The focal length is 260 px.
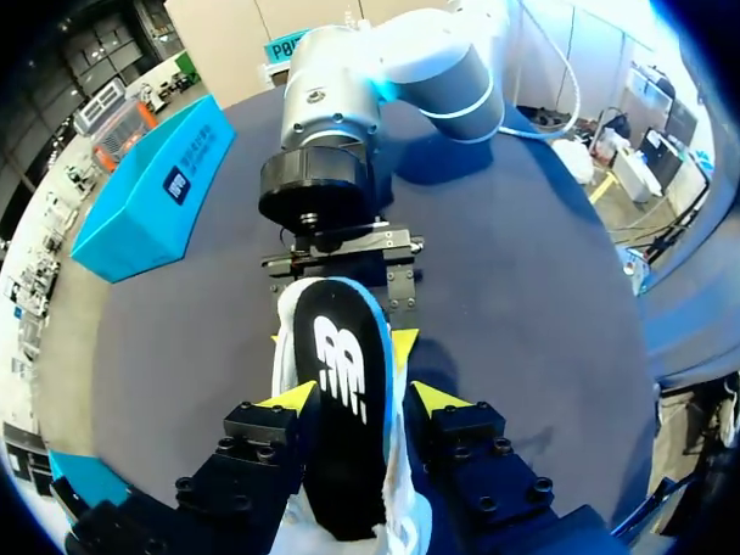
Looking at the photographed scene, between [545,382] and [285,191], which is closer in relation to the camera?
[285,191]

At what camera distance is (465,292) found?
244 millimetres

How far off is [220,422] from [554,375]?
0.35 meters

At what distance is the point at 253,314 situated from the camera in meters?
0.27

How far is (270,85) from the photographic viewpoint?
1.19 m

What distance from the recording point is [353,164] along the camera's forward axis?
0.458 feet

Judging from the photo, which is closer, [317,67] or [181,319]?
[317,67]

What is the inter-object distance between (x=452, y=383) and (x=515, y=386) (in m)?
0.06

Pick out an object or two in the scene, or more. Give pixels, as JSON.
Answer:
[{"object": "black insole", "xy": [341, 414]}]

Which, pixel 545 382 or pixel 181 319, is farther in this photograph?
pixel 181 319

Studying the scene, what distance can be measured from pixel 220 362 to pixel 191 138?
406mm

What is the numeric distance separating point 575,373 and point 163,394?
19.41 inches

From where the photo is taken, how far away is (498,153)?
1.085ft

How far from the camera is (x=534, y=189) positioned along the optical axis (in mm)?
291

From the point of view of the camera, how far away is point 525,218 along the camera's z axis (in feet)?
0.89

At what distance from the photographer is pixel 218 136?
0.43 m

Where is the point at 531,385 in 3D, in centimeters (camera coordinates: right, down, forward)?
(15.2, 9.9, 19.1)

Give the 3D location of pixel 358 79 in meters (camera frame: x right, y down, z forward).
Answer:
(-0.010, -0.183, 0.187)
